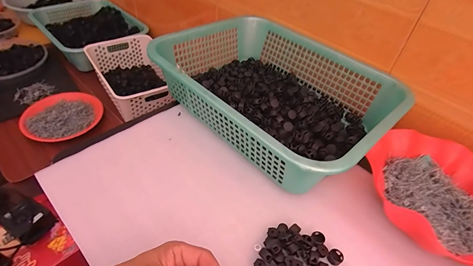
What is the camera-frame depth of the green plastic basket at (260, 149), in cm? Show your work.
Opposite edges: (190, 28), (357, 164)
Physical size parallel to the image plane ≈ 38.3 cm
Size in pixels = √((357 − 190)² + (164 − 28)²) = 215 px
Focal length ≈ 280 px
Depth = focal length × physical size ÷ size in pixels = 280 × 38.3 ÷ 215 = 49.9 cm
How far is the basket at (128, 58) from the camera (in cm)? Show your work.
Opposite edges: (113, 39), (146, 113)
Physical size parallel to the image plane ≈ 24.8 cm
Size in pixels = √((146 − 113)² + (113 − 39)²) = 81 px
Depth = focal length × physical size ÷ size in pixels = 280 × 24.8 ÷ 81 = 85.7 cm
